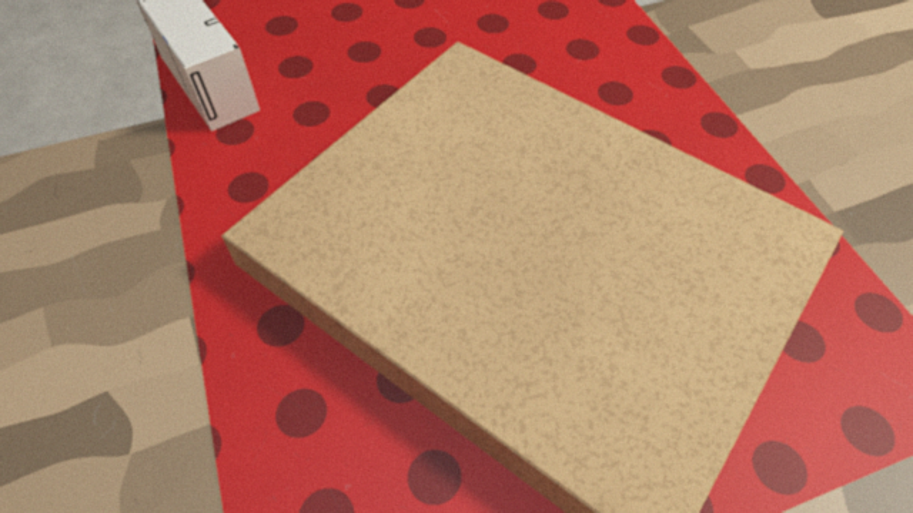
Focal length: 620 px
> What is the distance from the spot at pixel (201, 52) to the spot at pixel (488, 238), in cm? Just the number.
16.4
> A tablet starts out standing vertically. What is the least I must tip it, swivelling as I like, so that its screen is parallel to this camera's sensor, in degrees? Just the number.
56
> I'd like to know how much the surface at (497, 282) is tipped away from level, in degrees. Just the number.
0
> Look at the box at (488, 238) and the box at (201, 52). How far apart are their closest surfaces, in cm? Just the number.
6.5
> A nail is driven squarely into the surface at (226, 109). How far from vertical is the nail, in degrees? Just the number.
90
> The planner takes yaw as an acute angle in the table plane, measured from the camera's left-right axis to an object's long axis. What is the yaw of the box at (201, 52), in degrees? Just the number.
55
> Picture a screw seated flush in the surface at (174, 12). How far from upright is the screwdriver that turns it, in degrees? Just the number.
0
